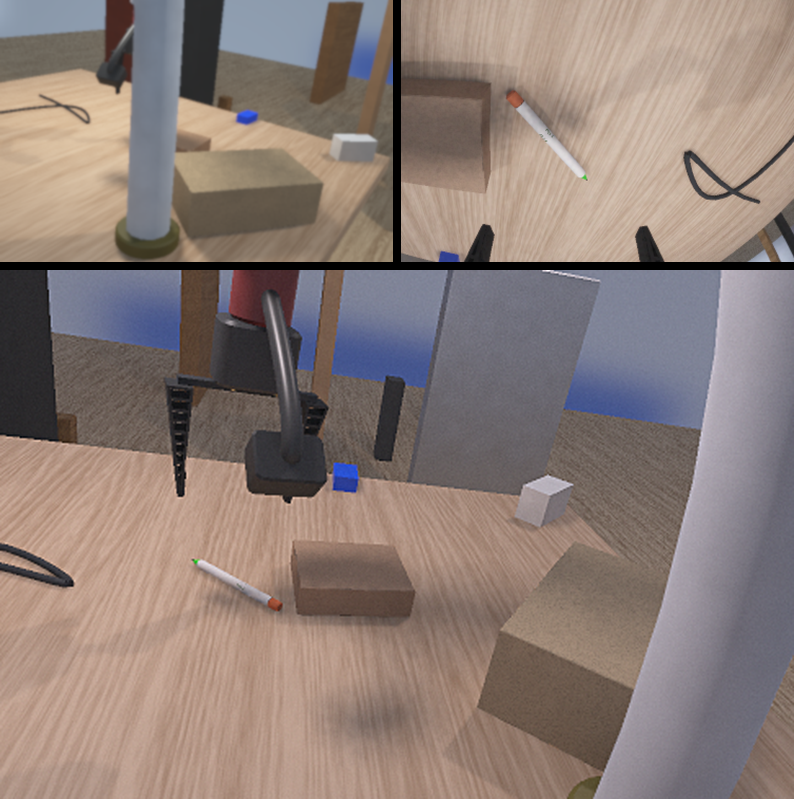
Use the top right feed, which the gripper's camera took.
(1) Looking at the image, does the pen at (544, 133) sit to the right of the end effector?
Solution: No
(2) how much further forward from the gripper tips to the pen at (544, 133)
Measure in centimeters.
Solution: 8.0cm
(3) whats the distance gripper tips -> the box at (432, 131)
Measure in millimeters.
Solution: 116mm
